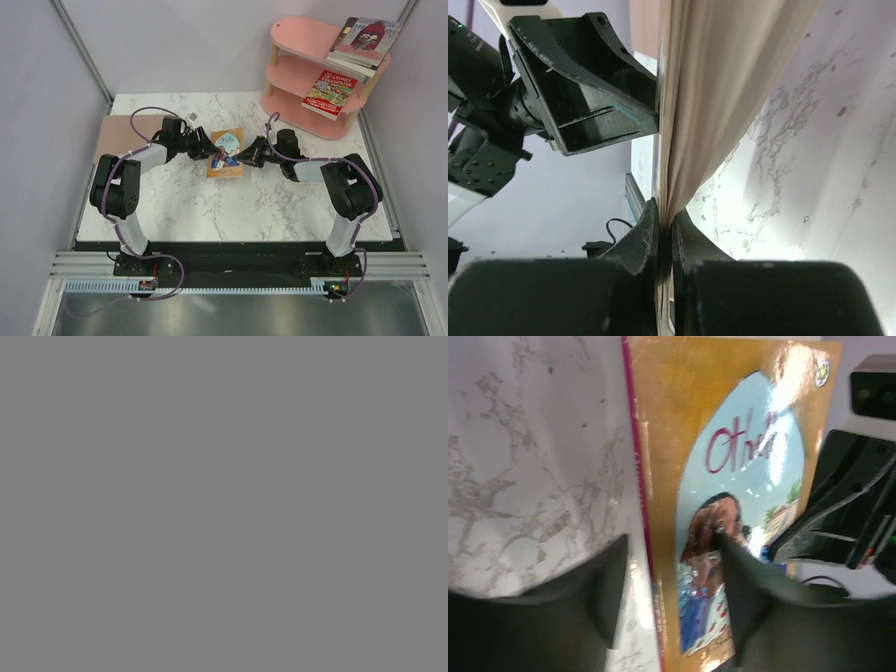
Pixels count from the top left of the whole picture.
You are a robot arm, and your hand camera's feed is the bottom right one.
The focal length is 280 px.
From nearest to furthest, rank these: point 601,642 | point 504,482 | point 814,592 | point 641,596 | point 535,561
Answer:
point 814,592 → point 601,642 → point 504,482 → point 535,561 → point 641,596

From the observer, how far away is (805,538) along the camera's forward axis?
7.75 inches

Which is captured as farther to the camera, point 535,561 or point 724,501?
point 535,561

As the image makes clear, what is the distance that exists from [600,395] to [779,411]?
120 millimetres

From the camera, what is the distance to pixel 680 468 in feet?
0.362

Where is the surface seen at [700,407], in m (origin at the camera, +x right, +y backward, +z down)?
(0.010, -0.108, -0.039)

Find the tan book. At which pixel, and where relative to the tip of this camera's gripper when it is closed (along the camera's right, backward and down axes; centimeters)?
[728,420], offset (2.5, 2.6, -5.7)

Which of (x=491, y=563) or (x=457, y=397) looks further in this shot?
(x=491, y=563)

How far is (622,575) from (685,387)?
0.294 feet

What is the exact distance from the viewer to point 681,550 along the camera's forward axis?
12.6 cm

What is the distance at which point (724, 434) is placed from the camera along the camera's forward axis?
0.124 m

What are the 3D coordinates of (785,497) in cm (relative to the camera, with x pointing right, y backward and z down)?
(7.2, -17.9, -0.5)

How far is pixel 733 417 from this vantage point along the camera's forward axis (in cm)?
12.5

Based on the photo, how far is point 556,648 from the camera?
6.3cm

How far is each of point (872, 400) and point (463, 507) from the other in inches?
11.38

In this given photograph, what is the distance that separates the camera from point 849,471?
0.658 ft

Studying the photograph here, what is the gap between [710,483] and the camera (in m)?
0.127

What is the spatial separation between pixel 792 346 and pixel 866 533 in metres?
0.152
